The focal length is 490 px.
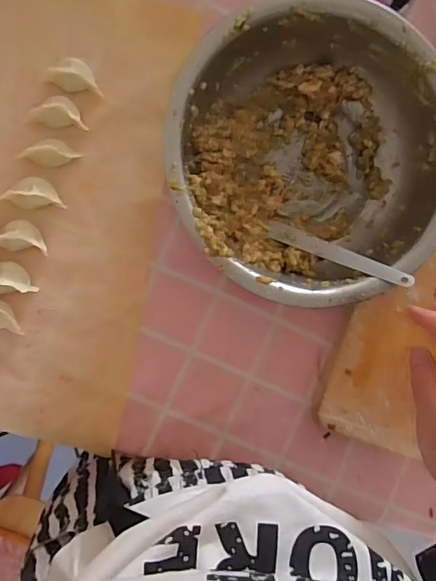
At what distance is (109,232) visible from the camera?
0.500 meters

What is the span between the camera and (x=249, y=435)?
58.3 cm

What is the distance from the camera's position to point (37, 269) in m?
0.495

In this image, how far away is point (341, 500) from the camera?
55.1cm

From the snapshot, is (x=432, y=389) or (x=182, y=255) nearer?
(x=432, y=389)

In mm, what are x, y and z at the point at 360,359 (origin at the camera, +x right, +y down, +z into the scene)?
(154, 74, 522)

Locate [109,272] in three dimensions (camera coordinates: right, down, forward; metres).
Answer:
(-0.112, -0.019, 0.503)

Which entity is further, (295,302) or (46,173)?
(46,173)

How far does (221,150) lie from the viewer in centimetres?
48.0

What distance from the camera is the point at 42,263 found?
494 millimetres

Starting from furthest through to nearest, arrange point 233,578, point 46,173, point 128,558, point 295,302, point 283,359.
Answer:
point 283,359
point 46,173
point 295,302
point 128,558
point 233,578

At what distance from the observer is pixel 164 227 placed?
1.666 ft

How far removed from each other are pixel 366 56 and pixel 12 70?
351mm

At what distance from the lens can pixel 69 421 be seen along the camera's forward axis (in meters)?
0.517

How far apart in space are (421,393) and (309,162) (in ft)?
0.884

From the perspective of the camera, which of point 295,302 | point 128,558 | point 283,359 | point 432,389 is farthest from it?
point 283,359

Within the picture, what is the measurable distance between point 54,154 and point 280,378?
357mm

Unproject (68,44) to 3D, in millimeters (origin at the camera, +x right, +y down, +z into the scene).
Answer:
(-149, -247, 486)

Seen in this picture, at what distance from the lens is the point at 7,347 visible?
0.492 meters

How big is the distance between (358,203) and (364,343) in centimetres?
15.3

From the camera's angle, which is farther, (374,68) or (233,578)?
(374,68)

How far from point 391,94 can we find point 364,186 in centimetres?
9.5

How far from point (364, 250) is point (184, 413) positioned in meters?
0.261
